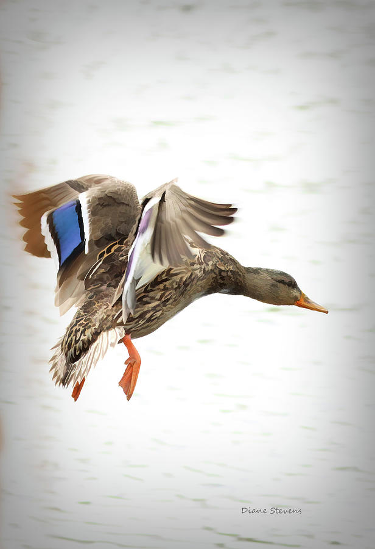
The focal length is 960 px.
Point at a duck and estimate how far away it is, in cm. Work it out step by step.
Pixel: (133, 266)
Opposite edges: (25, 249), (327, 310)
Size in pixels = √((327 - 25)² + (310 - 249)²) = 308 px
Actual size ≈ 54.0 cm
Depth = focal length · actual size / size in pixels = 960 · 54.0 / 308 = 168.3 cm
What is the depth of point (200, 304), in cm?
178.7
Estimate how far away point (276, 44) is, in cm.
183.9
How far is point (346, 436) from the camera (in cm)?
180.6
